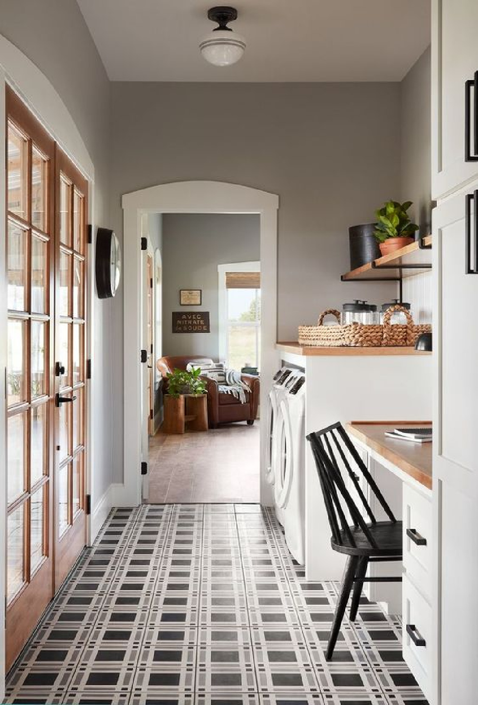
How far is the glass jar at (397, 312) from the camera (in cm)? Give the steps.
Edges: (380, 312), (410, 312)
Physical span ≈ 16.1 cm
Span in the image = 410 - 380 = 30 px
Focal length ≈ 660 px
Depth = focal length · physical span / span in the image = 660 · 16.1 / 30 = 354.2 cm
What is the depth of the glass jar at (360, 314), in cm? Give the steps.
Edges: (340, 313), (379, 313)
Physical span ≈ 21.9 cm
Span in the image = 379 - 340 = 39 px
Depth = focal length · physical span / span in the image = 660 · 21.9 / 39 = 370.6 cm
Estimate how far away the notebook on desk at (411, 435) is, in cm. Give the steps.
Edges: (385, 435), (432, 435)
Physical span ≈ 17.6 cm
Span in the image = 432 - 385 = 47 px
Depth = focal length · physical span / span in the image = 660 · 17.6 / 47 = 247.1 cm
